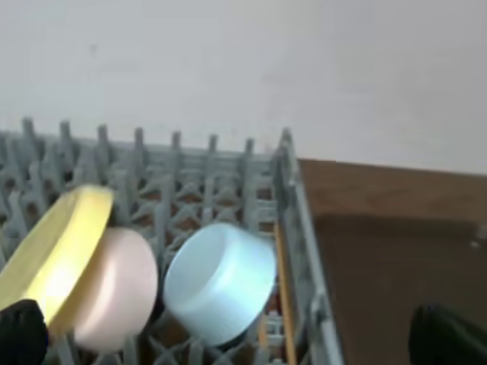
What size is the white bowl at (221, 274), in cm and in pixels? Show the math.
Real size ≈ 10.4 cm
Edge pixels: (187, 329), (251, 234)
Size in the image = sqrt((251 - 187)^2 + (329 - 234)^2) = 115 px
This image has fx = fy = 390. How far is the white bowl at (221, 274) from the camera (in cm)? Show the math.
Distance = focal length * real size / size in the image = 390 * 10.4 / 115 = 35.3 cm
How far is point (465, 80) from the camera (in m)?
0.608
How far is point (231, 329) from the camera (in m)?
0.339
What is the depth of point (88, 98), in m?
0.646
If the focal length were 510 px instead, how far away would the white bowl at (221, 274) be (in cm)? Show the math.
Distance = focal length * real size / size in the image = 510 * 10.4 / 115 = 46.1 cm
